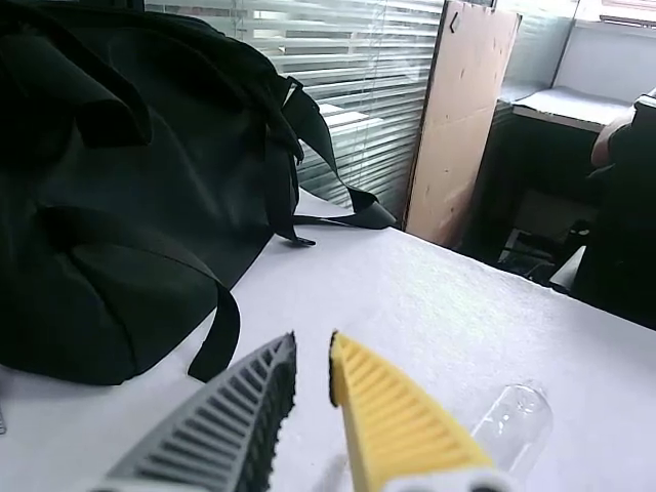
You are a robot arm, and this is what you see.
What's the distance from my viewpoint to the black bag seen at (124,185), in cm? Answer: 35.4
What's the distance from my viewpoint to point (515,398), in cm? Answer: 33.3
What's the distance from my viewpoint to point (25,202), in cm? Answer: 27.8
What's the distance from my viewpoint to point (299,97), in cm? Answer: 49.3
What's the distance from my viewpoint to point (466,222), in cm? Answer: 147.9
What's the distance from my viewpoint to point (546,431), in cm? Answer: 31.7
